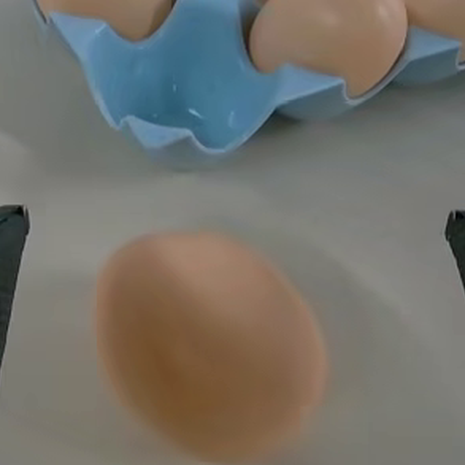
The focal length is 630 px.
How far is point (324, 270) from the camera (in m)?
0.165
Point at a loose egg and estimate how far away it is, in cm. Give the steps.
Position in the image: (208, 345)
Opposite edges: (107, 264), (304, 419)
Span in the image = √((304 - 107)² + (419 - 264)²) = 251 px
Real span ≈ 4.7 cm
Depth = focal length × real span / span in the image = 630 × 4.7 / 251 = 11.8 cm
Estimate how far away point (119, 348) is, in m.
0.113
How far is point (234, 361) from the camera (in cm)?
11.1
